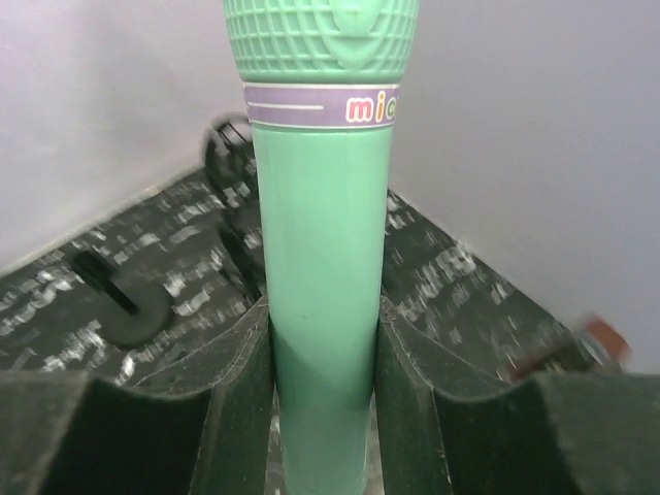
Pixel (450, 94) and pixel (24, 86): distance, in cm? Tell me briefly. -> distance from pixel (450, 94) to pixel (24, 86) is roughly 63.4 centimeters
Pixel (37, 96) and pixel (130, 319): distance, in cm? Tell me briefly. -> distance from pixel (37, 96) to pixel (130, 319) is roughly 38.2 centimeters
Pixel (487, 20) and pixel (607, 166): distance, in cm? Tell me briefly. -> distance from pixel (487, 20) to pixel (607, 166) is roughly 20.1 centimeters
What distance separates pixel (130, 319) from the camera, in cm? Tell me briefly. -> The distance between the lens and pixel (130, 319) is 62.3 centimeters.
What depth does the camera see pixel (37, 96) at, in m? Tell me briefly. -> The camera sees pixel (37, 96) at a depth of 0.631 meters.
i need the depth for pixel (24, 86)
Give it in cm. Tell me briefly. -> Pixel (24, 86) sits 61.3 centimeters from the camera.
